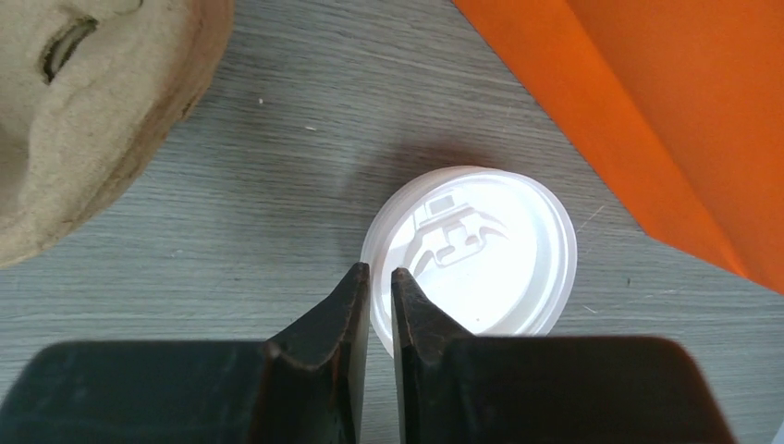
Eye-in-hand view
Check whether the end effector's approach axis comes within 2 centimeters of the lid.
No
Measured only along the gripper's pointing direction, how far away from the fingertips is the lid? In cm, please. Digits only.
2.7
